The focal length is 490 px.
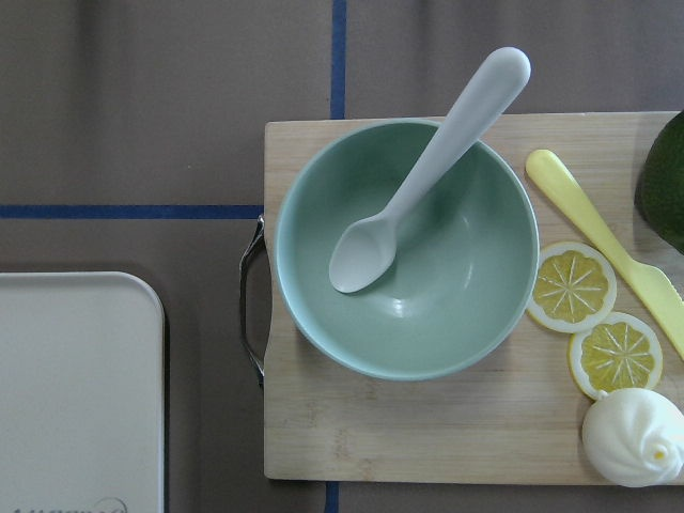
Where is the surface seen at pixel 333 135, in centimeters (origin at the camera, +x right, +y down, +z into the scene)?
(-0.6, -8.1, 33.2)

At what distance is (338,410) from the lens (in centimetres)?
32.4

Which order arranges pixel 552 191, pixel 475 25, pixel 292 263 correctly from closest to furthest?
1. pixel 292 263
2. pixel 552 191
3. pixel 475 25

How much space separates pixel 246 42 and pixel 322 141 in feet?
0.317

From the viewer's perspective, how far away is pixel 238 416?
1.127 ft

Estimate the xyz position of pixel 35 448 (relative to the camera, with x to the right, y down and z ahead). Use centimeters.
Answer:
(-21.9, 13.8, 35.0)

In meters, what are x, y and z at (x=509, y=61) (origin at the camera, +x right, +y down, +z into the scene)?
(0.076, -0.089, 0.226)

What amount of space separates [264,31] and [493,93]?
0.638 ft

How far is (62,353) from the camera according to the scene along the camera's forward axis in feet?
1.157

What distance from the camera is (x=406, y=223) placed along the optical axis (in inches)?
12.05

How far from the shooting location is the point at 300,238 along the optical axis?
0.927 ft

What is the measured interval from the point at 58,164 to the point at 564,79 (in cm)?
36.4

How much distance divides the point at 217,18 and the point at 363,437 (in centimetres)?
31.0

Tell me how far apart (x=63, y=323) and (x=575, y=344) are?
351mm

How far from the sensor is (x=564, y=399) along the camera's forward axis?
317mm

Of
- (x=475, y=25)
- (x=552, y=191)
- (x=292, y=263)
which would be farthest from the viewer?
(x=475, y=25)

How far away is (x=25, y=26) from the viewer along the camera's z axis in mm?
366

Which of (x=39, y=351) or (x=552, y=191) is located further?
(x=39, y=351)

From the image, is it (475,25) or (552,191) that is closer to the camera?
(552,191)

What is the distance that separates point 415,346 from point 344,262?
0.213ft

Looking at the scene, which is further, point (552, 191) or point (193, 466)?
point (193, 466)

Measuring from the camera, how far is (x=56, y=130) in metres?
0.361

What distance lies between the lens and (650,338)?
12.36 inches
